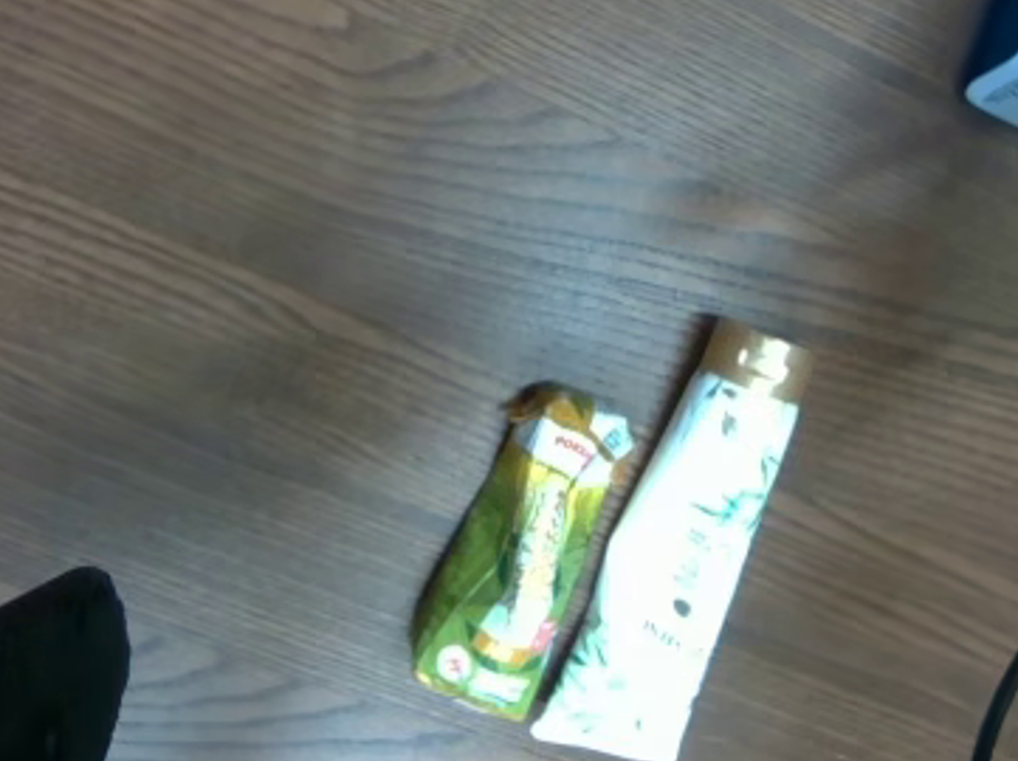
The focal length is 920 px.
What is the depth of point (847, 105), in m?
0.447
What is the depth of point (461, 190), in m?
0.414
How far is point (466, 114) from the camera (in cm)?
41.4
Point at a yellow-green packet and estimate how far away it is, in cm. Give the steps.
Position in the image: (503, 587)
Opposite edges: (459, 697), (577, 392)
Span in pixels = sqrt((577 - 459)^2 + (697 - 392)^2) = 327 px
Real span ≈ 13.6 cm
Depth = focal length * real span / span in pixels = 920 * 13.6 / 327 = 38.3 cm
